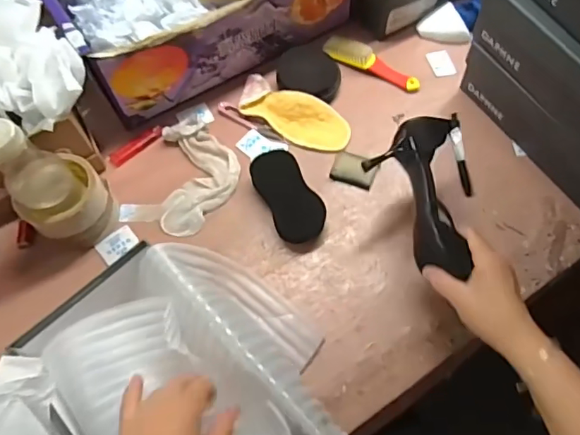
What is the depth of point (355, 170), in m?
0.693
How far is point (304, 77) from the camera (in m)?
0.746
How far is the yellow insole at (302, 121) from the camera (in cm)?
72.0
